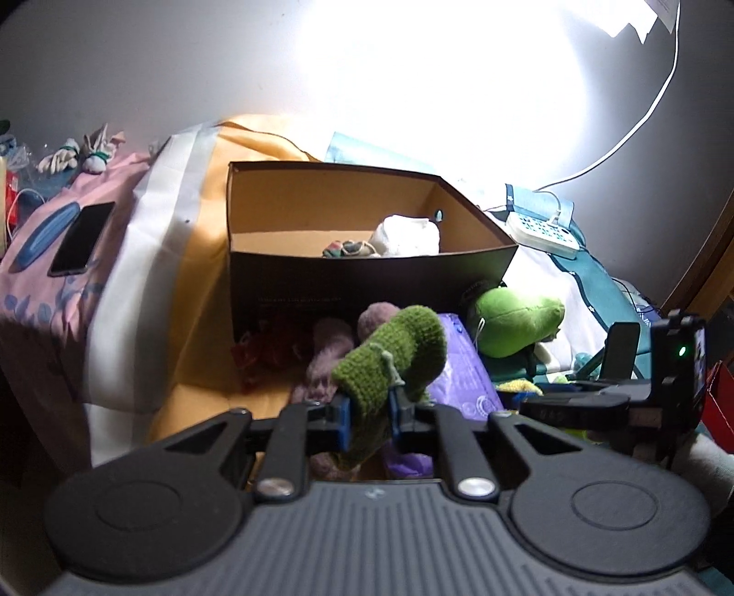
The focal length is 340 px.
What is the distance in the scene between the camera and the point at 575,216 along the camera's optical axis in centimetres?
86.7

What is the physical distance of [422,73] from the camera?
1.918 ft

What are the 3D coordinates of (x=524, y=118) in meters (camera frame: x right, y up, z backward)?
(0.343, 0.441, -0.667)

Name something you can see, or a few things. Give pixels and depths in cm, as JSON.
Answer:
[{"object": "cardboard box", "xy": [367, 284], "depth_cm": 31.2}]

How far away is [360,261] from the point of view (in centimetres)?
28.9

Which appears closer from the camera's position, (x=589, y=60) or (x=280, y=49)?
(x=280, y=49)

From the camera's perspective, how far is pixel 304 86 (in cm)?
57.3

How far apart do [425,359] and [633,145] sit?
3.475 ft

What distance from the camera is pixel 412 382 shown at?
0.143m

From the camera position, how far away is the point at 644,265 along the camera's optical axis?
1.056m

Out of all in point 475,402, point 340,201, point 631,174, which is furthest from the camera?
point 631,174

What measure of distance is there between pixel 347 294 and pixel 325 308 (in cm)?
2.5

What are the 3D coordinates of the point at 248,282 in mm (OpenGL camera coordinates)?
(-109, 19, -272)

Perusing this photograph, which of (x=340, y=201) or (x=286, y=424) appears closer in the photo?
(x=286, y=424)

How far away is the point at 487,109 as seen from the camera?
65.1 centimetres

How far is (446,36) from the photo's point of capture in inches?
20.90

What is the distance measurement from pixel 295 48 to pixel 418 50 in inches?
9.66

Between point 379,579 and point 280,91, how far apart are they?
73.7 cm
